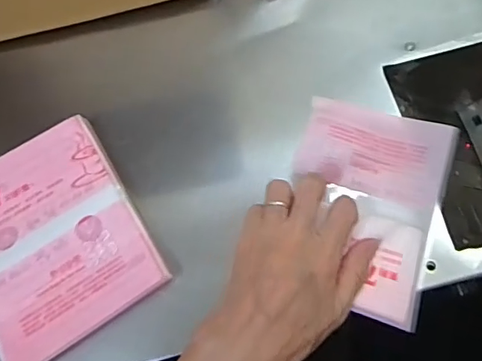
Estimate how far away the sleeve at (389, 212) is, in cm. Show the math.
Opposite edges: (401, 116), (356, 313)
Physical span ~ 16.0 cm
Apparent span = sqrt((401 - 356)**2 + (313 - 116)**2) = 202 px
Focal length ~ 500 px
Distance from the camera = focal length * physical span / apparent span = 500 * 16.0 / 202 = 39.6 cm
